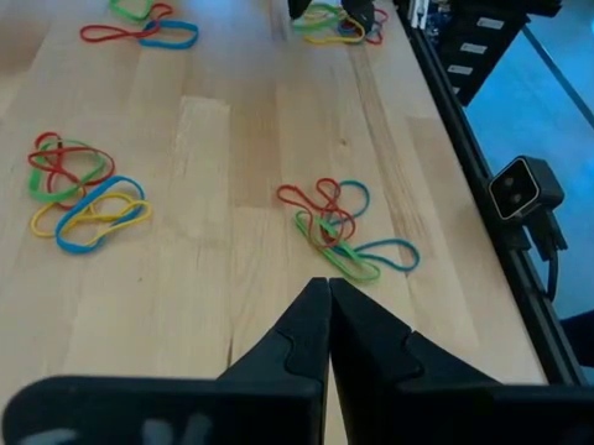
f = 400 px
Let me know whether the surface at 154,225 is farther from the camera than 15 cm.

Yes

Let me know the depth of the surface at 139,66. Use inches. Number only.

16

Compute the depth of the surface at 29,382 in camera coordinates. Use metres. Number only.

0.22

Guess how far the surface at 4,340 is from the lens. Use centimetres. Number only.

23

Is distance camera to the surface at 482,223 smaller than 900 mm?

Yes

